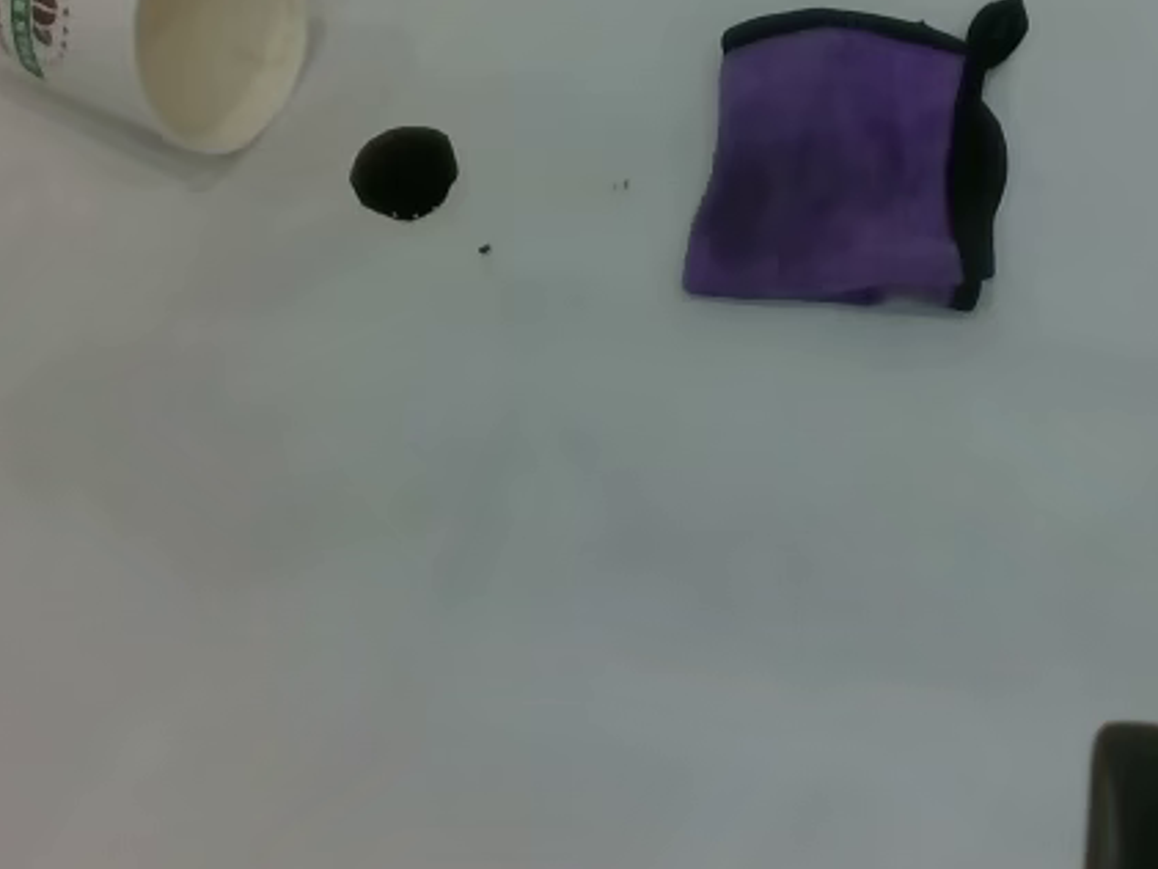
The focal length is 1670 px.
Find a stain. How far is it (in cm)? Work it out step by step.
Position in the image: (408, 166)
Edge pixels: (350, 174), (457, 174)
Apparent size = 457 - 350 = 107 px
True size ≈ 3.9 cm
Distance = focal length × true size / apparent size = 1670 × 3.9 / 107 = 60.9 cm
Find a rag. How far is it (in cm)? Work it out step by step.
Position in the image: (834, 163)
Edge pixels: (715, 140), (1009, 156)
Apparent size = √((1009 - 715)² + (156 - 140)²) = 294 px
True size ≈ 10.5 cm
Distance = focal length × true size / apparent size = 1670 × 10.5 / 294 = 59.6 cm
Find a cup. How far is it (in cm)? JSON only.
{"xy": [160, 23], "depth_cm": 59.4}
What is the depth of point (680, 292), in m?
0.577
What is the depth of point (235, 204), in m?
0.607
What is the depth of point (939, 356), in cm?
55.9
